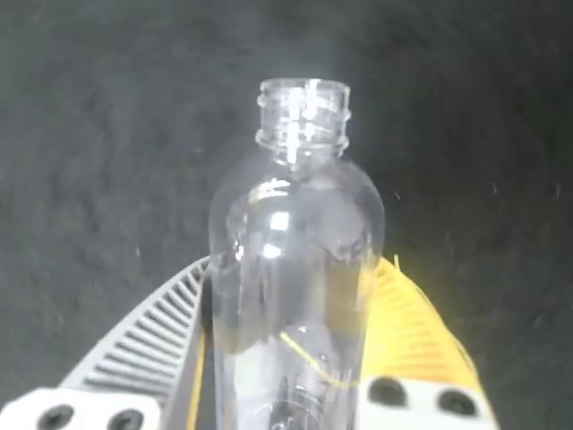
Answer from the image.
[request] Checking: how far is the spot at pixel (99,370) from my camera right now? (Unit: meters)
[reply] 0.083
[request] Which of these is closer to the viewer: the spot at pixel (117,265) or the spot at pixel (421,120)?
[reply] spot at pixel (421,120)
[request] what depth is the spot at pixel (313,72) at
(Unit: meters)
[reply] 0.151
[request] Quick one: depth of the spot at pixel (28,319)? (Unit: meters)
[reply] 0.193
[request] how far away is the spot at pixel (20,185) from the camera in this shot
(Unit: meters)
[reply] 0.176
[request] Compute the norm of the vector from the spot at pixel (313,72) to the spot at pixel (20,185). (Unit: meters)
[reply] 0.133
